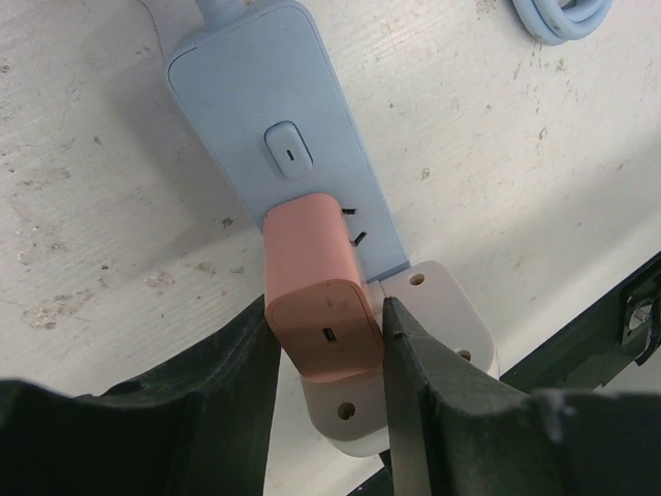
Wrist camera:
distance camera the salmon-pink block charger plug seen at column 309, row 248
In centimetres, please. It's about 12.7 centimetres away.
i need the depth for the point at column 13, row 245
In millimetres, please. The point at column 13, row 245 sits about 143 millimetres away.
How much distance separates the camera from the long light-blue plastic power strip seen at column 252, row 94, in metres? That's 0.125 metres.
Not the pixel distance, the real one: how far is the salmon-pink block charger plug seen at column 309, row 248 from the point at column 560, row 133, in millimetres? 187 millimetres or so.
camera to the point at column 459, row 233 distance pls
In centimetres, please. Depth: 23.8 centimetres.
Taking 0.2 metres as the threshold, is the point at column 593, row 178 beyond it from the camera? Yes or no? Yes
